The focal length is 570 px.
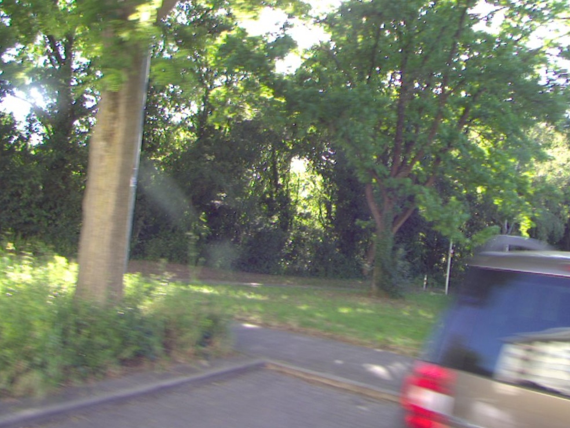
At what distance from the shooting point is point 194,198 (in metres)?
25.9

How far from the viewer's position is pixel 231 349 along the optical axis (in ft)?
22.5

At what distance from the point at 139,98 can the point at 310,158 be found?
25.0 m

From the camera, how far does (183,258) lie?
21942 millimetres

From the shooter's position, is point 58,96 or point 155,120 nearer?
point 58,96

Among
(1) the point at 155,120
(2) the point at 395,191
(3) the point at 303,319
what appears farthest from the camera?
(1) the point at 155,120

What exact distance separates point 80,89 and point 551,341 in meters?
5.18

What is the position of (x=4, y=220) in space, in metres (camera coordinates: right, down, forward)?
(-8.33, 0.21, 17.04)

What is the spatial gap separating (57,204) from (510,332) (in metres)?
18.7

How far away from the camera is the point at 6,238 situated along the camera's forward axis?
64.2 feet

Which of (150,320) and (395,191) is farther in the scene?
(395,191)

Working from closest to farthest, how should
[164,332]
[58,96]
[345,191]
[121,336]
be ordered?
[121,336] < [164,332] < [58,96] < [345,191]

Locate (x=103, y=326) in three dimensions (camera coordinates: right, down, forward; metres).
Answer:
(-1.75, 1.04, 5.44)

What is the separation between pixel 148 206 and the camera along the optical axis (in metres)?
20.4

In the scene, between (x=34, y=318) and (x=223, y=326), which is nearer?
(x=34, y=318)

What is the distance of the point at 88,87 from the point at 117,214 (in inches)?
53.2

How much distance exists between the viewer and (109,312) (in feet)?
18.7

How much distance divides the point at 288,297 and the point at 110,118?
10.0 metres

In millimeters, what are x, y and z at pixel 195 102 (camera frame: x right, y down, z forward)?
(-933, -1104, 6066)

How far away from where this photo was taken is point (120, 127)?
6.54m

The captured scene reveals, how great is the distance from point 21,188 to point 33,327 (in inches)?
545

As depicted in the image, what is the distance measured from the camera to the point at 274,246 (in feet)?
84.8

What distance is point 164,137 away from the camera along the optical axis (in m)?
29.8
